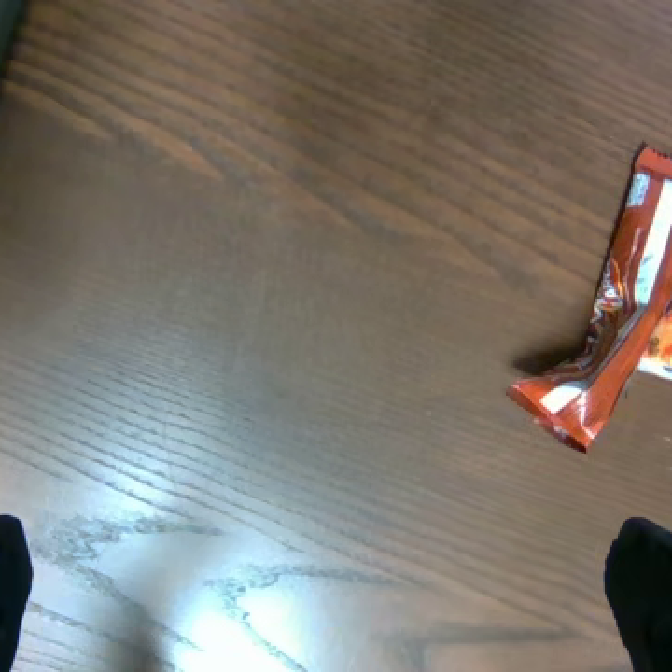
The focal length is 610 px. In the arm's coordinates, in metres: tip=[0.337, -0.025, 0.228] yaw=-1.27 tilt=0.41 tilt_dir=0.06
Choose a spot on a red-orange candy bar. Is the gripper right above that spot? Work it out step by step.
Red-orange candy bar: pixel (566, 398)
Going straight down, the gripper lands at: (269, 372)
Error right in the image ≈ 0.153 m
Error up in the image ≈ -0.010 m
Image right, in the arm's axes = (cos(yaw), sin(yaw)) = (cos(-1.27), sin(-1.27)) = (0.296, -0.955)
Image up, in the arm's axes = (-sin(yaw), cos(yaw)) = (0.955, 0.296)
Move = error right * image right + error up * image up = 0.153 * (0.296, -0.955) + (-0.010) * (0.955, 0.296) = (0.036, -0.149) m
New position = tip + move = (0.337, -0.025) + (0.036, -0.149) = (0.373, -0.174) m
Distance to move = sqrt(0.036^2 + (-0.149)^2) = 0.153 m
Lined up (within 0.02 m)? 0.153 >= 0.02, so no
